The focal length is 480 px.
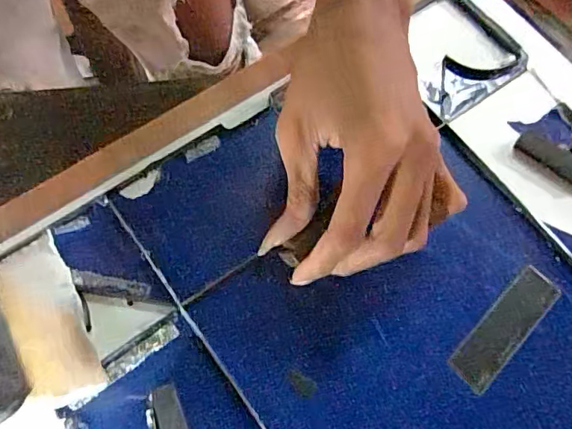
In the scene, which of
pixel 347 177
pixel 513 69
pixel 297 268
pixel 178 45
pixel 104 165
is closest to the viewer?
pixel 347 177

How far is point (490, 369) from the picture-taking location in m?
0.263

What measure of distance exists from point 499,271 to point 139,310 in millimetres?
207

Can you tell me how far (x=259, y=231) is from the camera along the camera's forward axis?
286mm

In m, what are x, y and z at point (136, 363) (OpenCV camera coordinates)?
(-0.078, 0.078, 0.245)

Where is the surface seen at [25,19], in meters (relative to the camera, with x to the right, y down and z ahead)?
(-0.249, -0.186, 0.460)

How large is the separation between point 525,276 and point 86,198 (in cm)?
25.8

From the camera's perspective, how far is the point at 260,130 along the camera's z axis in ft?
0.976

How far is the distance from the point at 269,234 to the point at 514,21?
247mm

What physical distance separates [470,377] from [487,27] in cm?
23.8

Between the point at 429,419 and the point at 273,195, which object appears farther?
the point at 273,195

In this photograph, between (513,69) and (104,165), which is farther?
(513,69)

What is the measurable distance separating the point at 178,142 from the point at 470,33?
0.720 ft

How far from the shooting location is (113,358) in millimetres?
245

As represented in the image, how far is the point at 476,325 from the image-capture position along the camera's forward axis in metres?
0.275

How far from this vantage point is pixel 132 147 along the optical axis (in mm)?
291

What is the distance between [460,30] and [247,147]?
18.2cm

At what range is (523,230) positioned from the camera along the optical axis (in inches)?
11.34

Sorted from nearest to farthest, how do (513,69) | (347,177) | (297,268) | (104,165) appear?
1. (347,177)
2. (297,268)
3. (104,165)
4. (513,69)

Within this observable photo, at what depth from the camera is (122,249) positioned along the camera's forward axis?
0.876 ft

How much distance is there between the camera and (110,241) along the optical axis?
268mm

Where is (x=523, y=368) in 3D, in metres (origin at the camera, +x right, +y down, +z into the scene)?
(0.130, 0.085, 0.262)
